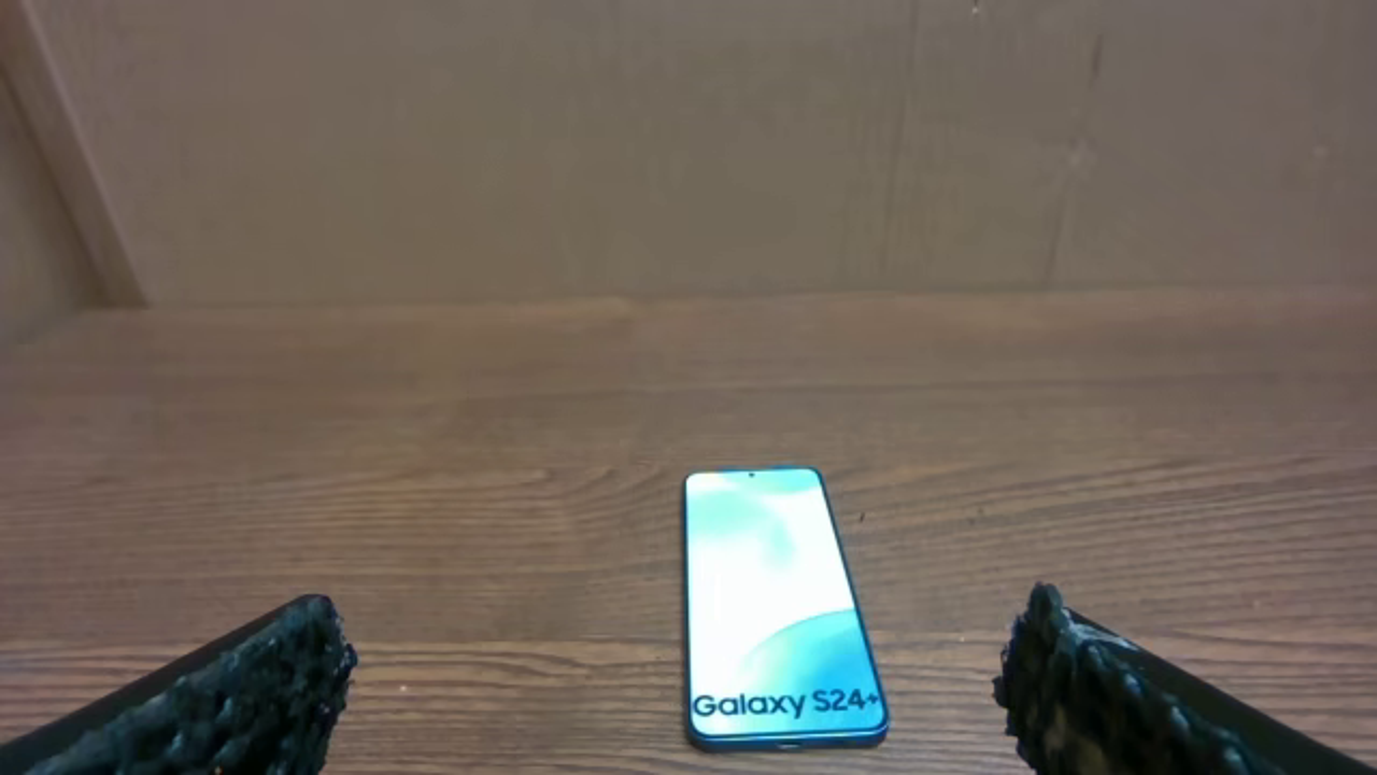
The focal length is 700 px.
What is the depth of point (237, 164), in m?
0.565
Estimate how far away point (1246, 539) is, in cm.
33.8
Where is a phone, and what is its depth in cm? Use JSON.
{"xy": [782, 685], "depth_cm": 26.7}
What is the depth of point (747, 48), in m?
0.527
